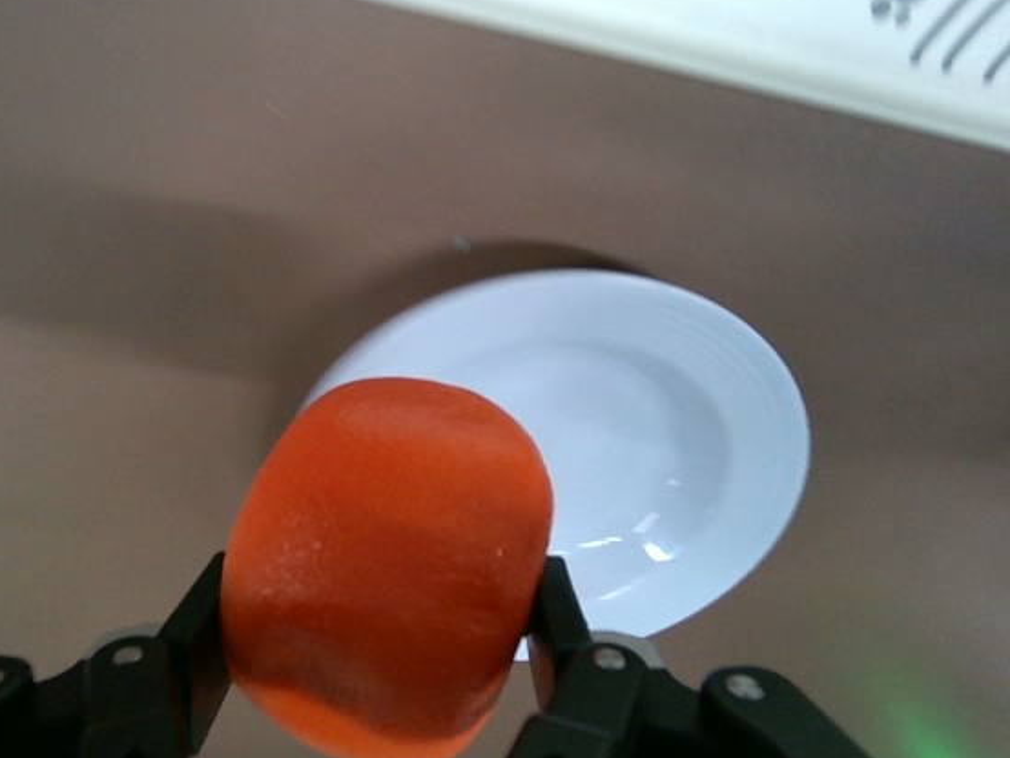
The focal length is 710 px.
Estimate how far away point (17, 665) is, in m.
0.108
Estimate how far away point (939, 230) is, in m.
0.270
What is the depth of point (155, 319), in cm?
28.1
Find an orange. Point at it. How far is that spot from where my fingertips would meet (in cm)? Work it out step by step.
Where the fingertips would meet: at (387, 612), depth ≈ 16.4 cm
Orange: at (383, 560), depth ≈ 12.7 cm
Ahead = object depth - fingertip depth = 12.7 - 16.4 = -3.7 cm
Right of the fingertips ≈ 0.2 cm
Down from the fingertips ≈ -2.4 cm
Total distance = √(ahead² + right² + down²) = √((-3.7)² + 0.2² + (-2.4)²) = 4.4 cm
